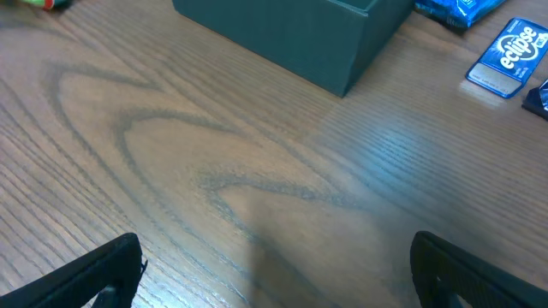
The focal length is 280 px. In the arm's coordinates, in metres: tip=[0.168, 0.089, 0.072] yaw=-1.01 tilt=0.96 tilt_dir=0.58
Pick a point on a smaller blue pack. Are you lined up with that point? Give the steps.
Smaller blue pack: pixel (501, 72)
Where the gripper would land if lowered vertically: (273, 281)
Offset right in the picture ≈ 0.183 m
Offset up in the picture ≈ 0.154 m
Picture right, in the arm's axes = (cos(yaw), sin(yaw)) = (cos(-1.01), sin(-1.01)) = (0.532, -0.847)
Picture up, in the arm's axes = (-sin(yaw), cos(yaw)) = (0.847, 0.532)
Move = offset right * picture right + offset up * picture up = 0.183 * (0.532, -0.847) + 0.154 * (0.847, 0.532) = (0.228, -0.073) m
Goal = tip + move = (0.168, 0.089) + (0.228, -0.073) = (0.396, 0.016) m
Distance to move = sqrt(0.228^2 + (-0.073)^2) = 0.239 m
Lined up (within 0.02 m)? 0.239 >= 0.02, so no
